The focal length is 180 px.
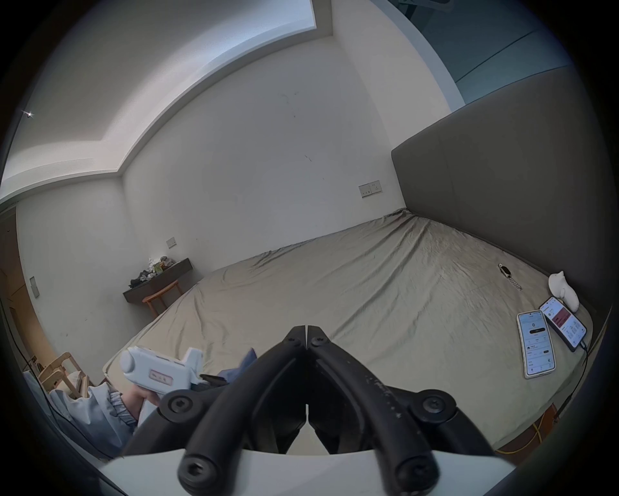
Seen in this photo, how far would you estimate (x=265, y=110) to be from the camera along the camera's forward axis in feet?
4.13

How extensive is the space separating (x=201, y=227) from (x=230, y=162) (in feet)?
2.36

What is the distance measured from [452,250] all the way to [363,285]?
38.0 cm

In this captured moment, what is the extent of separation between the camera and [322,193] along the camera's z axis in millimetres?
1437

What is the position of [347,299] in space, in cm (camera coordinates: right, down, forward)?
(12.2, 16.5, 57.2)

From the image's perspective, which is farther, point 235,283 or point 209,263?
point 209,263

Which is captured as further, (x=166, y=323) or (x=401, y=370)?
(x=166, y=323)

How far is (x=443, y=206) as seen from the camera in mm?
736

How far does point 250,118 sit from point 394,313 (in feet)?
5.69

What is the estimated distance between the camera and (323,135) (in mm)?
1286

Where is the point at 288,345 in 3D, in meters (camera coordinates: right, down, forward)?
(-0.011, 0.048, 0.083)

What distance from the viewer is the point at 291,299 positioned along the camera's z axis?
70.4cm

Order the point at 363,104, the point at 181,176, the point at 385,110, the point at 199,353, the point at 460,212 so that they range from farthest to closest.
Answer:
the point at 181,176 > the point at 363,104 > the point at 385,110 > the point at 460,212 > the point at 199,353

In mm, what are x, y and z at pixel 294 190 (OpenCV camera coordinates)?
(-129, -477, 1457)

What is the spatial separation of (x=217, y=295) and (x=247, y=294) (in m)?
0.29

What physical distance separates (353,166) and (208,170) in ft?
4.33

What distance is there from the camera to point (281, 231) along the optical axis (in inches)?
62.22

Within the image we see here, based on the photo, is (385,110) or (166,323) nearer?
(166,323)

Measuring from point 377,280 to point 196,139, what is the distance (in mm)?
1971

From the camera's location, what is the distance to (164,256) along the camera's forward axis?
1.80 meters

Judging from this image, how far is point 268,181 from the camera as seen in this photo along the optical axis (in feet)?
4.78

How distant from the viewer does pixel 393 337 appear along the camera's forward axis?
357mm

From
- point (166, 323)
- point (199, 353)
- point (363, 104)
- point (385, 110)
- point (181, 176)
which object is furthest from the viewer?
point (181, 176)
